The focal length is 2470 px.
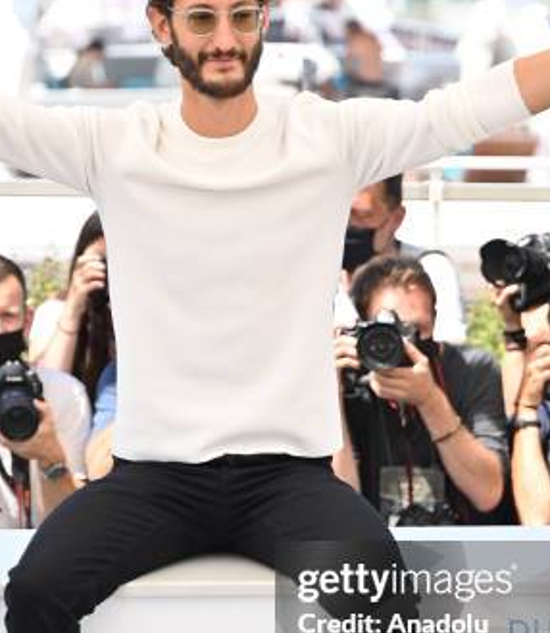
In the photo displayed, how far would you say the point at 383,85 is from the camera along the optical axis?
2535cm

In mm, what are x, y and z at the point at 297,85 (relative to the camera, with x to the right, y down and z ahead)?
(159, -1661, 17852)

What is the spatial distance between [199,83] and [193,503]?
0.65 m

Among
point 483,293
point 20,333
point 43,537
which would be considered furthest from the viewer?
point 483,293

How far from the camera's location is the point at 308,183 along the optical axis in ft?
12.6

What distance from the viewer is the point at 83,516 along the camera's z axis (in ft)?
12.3

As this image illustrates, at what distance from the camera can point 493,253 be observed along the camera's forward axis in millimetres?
5467

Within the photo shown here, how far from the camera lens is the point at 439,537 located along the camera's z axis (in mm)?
3939

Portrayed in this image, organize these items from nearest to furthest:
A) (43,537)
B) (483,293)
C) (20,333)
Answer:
(43,537)
(20,333)
(483,293)

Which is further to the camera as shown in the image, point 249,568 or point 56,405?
point 56,405

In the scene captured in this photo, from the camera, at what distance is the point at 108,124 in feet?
12.8

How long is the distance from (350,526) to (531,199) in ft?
11.3

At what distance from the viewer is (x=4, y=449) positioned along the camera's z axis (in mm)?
5046

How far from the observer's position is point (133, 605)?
12.4ft

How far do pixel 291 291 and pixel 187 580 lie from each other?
0.47 m

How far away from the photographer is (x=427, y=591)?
3824 mm

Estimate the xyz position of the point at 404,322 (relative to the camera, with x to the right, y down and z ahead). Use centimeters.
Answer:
(26, 1, 504)

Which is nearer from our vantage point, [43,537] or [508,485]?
[43,537]

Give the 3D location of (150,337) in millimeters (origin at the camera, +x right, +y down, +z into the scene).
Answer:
(-191, 33, 3800)

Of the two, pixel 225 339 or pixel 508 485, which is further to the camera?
pixel 508 485

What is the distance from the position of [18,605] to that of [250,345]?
54cm

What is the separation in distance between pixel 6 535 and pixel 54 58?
22.1 metres

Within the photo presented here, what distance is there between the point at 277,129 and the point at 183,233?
0.24 metres
